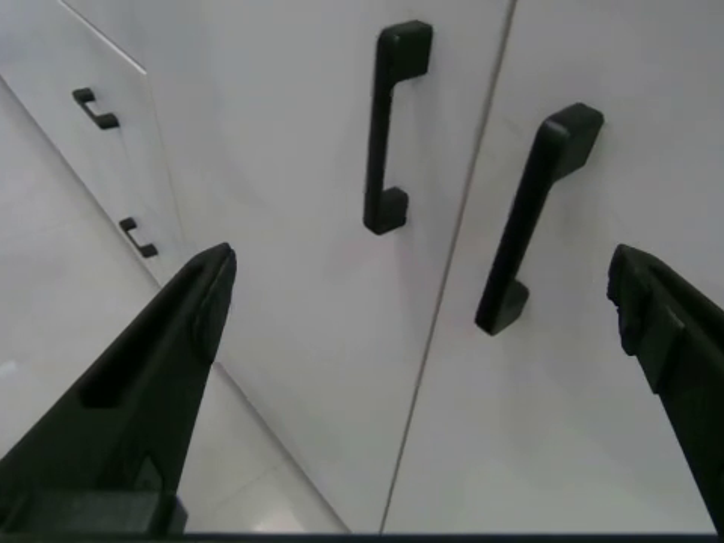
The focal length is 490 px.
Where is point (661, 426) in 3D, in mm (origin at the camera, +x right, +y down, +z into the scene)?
(115, 60, 182)

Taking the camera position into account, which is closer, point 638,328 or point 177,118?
point 638,328

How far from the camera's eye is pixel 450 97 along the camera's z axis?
20.2cm

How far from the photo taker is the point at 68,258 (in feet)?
3.408

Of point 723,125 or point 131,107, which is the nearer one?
point 723,125

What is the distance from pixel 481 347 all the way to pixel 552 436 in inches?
2.11

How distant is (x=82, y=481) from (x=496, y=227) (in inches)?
6.88

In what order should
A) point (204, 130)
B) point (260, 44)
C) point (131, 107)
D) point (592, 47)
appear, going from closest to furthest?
1. point (592, 47)
2. point (260, 44)
3. point (204, 130)
4. point (131, 107)

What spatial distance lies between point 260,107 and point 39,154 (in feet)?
3.955

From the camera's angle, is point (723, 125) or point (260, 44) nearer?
point (723, 125)

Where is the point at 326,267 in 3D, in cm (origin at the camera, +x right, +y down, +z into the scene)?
(-2.4, -0.2, 34.8)

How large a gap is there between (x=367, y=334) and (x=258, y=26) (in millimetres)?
203

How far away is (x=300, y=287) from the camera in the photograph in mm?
399

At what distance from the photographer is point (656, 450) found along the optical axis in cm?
18.8

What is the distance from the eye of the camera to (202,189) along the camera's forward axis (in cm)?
48.8

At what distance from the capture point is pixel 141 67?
485 mm

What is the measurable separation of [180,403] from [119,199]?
838 millimetres

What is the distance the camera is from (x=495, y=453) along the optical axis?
0.908ft

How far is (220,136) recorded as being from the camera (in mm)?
401

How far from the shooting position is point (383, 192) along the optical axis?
247 mm

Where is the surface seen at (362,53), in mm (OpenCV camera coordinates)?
(1, -102, 231)

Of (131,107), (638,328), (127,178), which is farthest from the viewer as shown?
(127,178)

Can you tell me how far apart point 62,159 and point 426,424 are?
1.276 meters
